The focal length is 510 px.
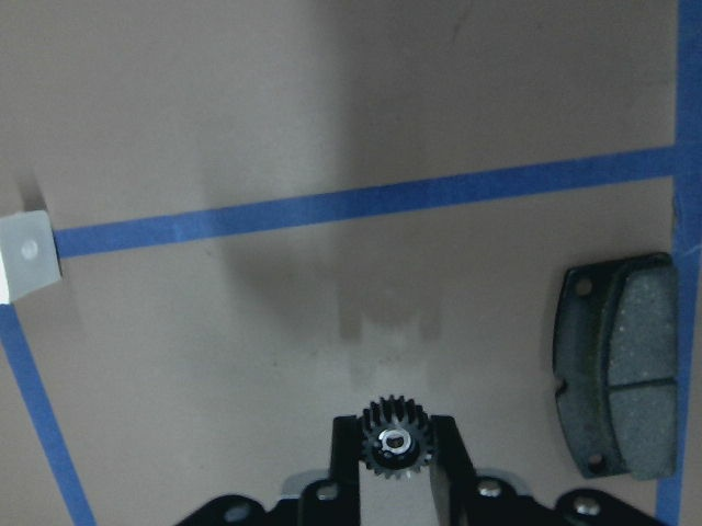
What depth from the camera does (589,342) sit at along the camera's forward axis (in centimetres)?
17.9

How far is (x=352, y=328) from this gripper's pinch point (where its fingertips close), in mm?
44

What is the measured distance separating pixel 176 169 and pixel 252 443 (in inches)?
4.28

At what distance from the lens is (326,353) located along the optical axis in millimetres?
187

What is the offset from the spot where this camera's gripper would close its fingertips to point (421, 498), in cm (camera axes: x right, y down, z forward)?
(1.5, 3.8, 4.7)

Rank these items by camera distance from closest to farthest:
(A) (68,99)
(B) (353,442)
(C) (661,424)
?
1. (B) (353,442)
2. (A) (68,99)
3. (C) (661,424)

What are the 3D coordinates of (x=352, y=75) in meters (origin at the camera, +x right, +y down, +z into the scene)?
(0.000, -0.059, 0.157)

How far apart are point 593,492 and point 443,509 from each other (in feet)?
0.133

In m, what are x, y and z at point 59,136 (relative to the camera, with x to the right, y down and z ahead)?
(-0.095, -0.042, 0.164)

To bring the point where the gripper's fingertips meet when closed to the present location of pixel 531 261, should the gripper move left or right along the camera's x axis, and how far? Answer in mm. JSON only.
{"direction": "right", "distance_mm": 49}

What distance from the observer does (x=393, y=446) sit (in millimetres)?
148

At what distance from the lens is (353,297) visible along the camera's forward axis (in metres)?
0.180

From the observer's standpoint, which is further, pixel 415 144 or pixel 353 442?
pixel 415 144

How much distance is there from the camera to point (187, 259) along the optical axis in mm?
176

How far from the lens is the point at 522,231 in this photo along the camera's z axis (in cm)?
17.2

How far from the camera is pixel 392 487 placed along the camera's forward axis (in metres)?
0.206

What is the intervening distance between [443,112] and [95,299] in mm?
136

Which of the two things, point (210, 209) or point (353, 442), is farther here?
point (210, 209)

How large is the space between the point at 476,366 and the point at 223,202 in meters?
0.108

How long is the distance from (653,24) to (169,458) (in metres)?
0.227

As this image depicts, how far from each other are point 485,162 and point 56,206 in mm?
143

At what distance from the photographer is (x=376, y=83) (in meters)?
0.158

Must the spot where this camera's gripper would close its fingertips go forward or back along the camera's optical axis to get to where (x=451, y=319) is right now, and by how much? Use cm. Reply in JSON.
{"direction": "forward", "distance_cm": 2.2}

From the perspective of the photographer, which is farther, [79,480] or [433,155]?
[79,480]

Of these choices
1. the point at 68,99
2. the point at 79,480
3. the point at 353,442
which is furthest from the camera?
the point at 79,480

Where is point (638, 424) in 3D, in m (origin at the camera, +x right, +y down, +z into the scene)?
(0.104, 0.058, 0.184)

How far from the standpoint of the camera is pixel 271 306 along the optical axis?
18.2cm
